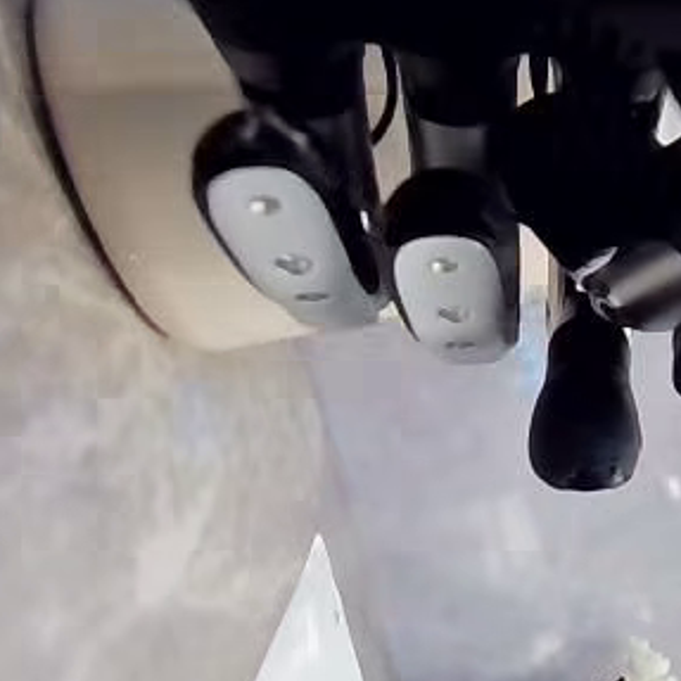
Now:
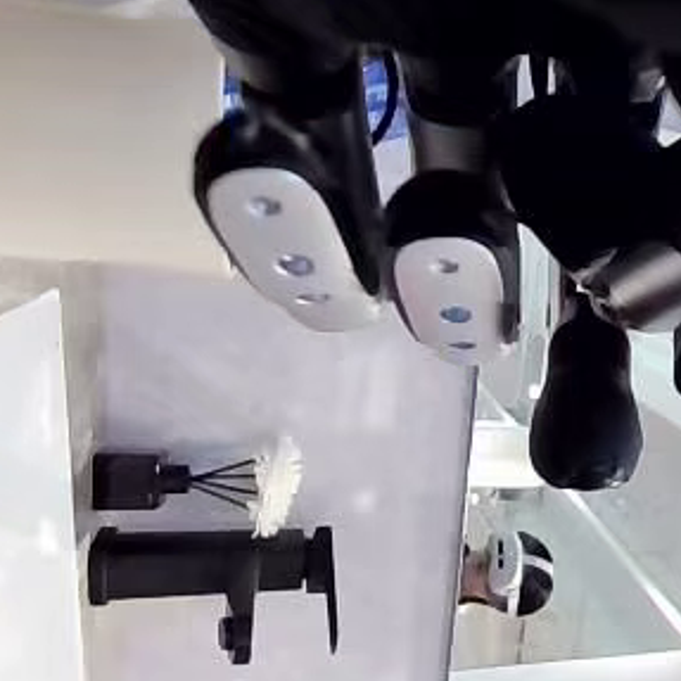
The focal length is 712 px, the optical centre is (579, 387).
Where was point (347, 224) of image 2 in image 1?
on the gripper
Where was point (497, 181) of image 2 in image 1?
on the gripper
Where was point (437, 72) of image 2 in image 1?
on the gripper
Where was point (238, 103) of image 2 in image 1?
on the gripper
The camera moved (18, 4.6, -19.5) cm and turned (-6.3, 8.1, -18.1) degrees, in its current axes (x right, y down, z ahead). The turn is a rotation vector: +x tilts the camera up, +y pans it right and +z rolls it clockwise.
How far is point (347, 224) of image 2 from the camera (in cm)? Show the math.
In image 1: it moves with the camera, so can't triangulate
Depth ≈ 9.7 cm
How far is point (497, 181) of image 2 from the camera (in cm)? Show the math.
In image 1: it moves with the camera, so can't triangulate
Depth ≈ 10.2 cm
